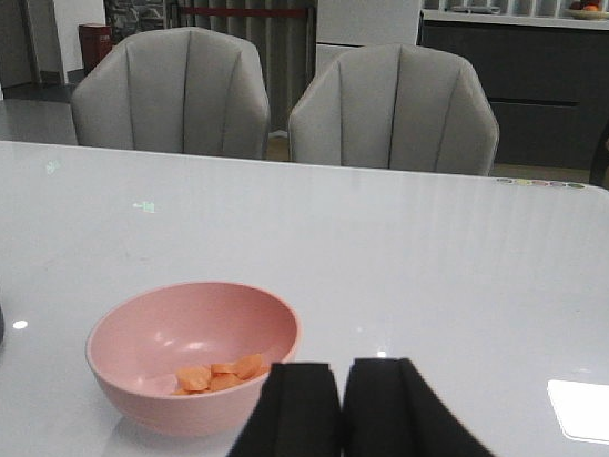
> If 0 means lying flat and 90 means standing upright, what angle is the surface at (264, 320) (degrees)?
72
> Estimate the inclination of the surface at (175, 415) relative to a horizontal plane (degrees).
78
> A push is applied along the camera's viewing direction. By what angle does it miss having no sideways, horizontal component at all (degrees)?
67
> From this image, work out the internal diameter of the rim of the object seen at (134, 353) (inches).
5.2
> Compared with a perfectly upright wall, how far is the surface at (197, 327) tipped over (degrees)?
25
